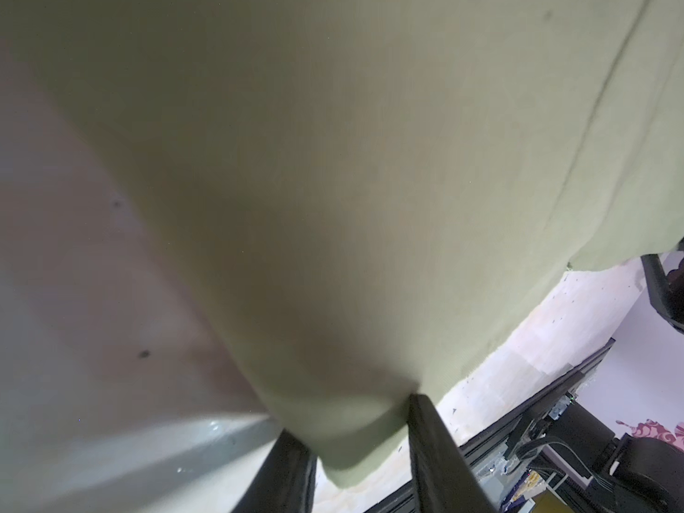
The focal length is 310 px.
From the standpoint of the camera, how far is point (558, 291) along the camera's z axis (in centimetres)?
18.2

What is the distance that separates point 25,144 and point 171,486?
7.7 centimetres

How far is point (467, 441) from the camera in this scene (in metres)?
0.24

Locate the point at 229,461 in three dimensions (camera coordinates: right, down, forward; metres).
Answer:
(-0.030, 0.051, 0.088)

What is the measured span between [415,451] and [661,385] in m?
0.73

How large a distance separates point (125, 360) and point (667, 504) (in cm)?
45.8

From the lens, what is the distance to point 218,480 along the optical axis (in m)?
0.09

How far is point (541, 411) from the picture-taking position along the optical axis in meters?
0.34

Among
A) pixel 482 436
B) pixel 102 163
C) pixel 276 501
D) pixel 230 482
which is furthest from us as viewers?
pixel 482 436

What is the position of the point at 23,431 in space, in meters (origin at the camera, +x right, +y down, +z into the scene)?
(-0.051, 0.026, 0.054)

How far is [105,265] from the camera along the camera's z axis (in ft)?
0.16

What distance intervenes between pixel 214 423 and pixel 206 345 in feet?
0.08

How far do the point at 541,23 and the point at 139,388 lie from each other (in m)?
0.10

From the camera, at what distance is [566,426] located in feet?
1.20

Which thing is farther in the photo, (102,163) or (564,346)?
(564,346)

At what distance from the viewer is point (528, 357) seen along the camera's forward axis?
0.23 metres

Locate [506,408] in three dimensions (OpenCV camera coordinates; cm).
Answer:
(14.6, 12.5, 27.5)

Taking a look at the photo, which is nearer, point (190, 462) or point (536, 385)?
point (190, 462)

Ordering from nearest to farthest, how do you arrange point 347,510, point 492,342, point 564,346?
point 492,342
point 347,510
point 564,346

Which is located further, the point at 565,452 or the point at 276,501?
the point at 565,452

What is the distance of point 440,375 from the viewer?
0.379 feet

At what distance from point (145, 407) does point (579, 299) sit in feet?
0.93

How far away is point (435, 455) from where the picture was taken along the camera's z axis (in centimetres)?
7.1
